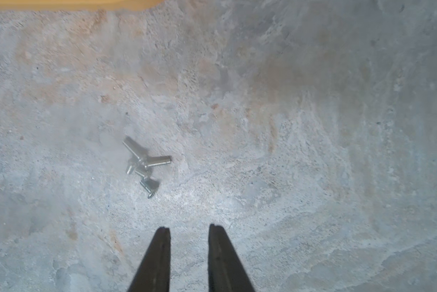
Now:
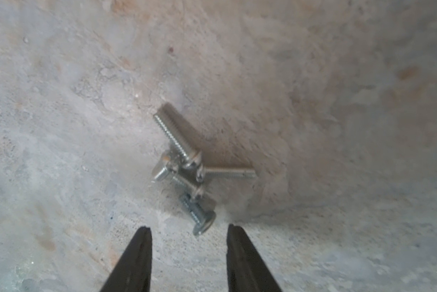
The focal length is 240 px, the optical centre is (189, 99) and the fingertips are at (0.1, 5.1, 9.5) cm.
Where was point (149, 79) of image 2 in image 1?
[119, 127]
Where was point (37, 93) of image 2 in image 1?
[70, 143]
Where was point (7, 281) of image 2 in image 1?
[46, 275]
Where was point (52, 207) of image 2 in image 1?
[76, 207]
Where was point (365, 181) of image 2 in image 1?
[217, 155]
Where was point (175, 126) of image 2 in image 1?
[132, 145]
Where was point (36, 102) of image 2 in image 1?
[69, 147]
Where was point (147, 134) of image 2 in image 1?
[121, 152]
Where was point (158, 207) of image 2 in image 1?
[131, 192]
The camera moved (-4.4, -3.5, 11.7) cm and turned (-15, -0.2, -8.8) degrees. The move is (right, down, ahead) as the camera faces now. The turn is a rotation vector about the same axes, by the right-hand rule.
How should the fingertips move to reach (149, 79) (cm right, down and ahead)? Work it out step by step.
Same point in image 1: (119, 127)
Lens distortion: small
Corrected for the turn = (119, 127) rotated by (15, 0.2, 8.8) degrees = (121, 53)
Shift in x = 121 - 149 = -28 px
Pixels from centre = 121 - 189 = -68 px
Depth = (focal length · move right - pixels from centre · move ahead) / shift = (240 · (-4.4) - (-68) · 11.7) / (-28) = (-1056 - (-795.6)) / (-28) = -260.4 / (-28) = 9.3 cm
Right of the camera = (x - centre x) · depth / focal length = (149 - 189) · 9.3 / 240 = -1.6 cm
Down from the camera = (y - centre y) · depth / focal length = (79 - 99) · 9.3 / 240 = -0.8 cm
From the fingertips = (right, down, depth) - fingertips = (-1.6, -0.8, 9.3) - (0.1, 5.1, 9.5) = (-1.7, -5.9, -0.2) cm
Would the fingertips close on that exact spot? no
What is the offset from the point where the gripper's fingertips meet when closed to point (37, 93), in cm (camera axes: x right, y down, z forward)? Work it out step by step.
Same point in image 1: (70, 143)
Lens distortion: small
Corrected for the turn = (70, 143) rotated by (15, 0.2, 8.8) degrees = (71, 61)
Shift in x = 71 - 37 = 34 px
Pixels from centre = 71 - 189 = -118 px
Depth = (focal length · move right - pixels from centre · move ahead) / shift = (240 · (-4.4) - (-118) · 11.7) / 34 = (-1056 - (-1380.6)) / 34 = 324.6 / 34 = 9.5 cm
Right of the camera = (x - centre x) · depth / focal length = (37 - 189) · 9.5 / 240 = -6.0 cm
Down from the camera = (y - centre y) · depth / focal length = (93 - 99) · 9.5 / 240 = -0.2 cm
From the fingertips = (right, down, depth) - fingertips = (-6.0, -0.2, 9.5) - (0.1, 5.1, 9.5) = (-6.1, -5.3, 0.0) cm
Would the fingertips close on that exact spot? no
